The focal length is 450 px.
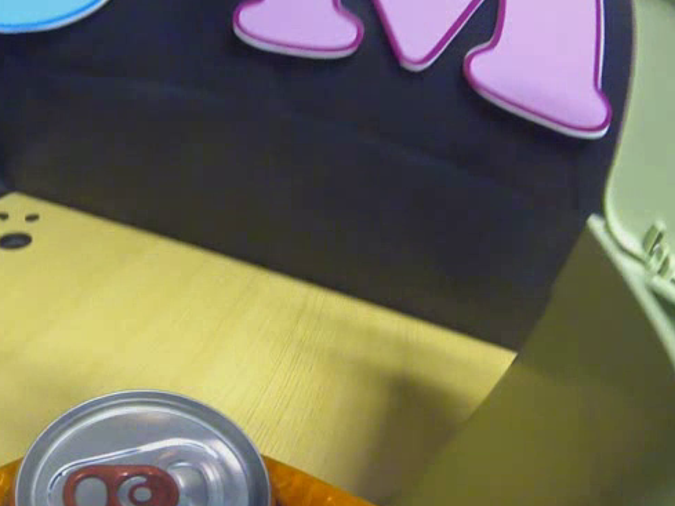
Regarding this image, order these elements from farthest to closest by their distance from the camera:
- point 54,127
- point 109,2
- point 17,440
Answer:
point 54,127, point 109,2, point 17,440

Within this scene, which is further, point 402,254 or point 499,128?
point 402,254

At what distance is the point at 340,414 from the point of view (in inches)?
16.09

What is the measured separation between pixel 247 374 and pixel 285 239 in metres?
0.207

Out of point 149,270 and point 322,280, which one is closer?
point 149,270

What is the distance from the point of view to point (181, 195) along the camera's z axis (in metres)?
0.542

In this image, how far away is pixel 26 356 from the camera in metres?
0.343

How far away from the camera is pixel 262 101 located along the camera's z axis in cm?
43.1

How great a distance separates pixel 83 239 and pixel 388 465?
0.526 m

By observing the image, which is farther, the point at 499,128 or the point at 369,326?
the point at 369,326

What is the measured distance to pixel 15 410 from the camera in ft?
0.932

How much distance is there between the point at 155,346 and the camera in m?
0.417

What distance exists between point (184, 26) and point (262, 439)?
17.61 inches

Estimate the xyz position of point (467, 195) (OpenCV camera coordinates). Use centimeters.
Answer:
(14.5, -6.8, 46.3)

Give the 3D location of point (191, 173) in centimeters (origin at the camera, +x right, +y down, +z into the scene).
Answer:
(-17.2, -11.2, 51.3)

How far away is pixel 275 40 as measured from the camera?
15.04 inches

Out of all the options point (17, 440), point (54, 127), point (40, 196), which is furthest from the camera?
point (40, 196)

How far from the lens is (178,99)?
1.442 ft

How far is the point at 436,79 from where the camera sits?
1.277 ft

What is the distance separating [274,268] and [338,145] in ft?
0.736

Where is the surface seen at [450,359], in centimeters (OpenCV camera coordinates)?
(15.2, 14.1, 53.8)

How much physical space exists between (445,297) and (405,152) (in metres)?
0.216

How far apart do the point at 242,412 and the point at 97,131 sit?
42.0 cm
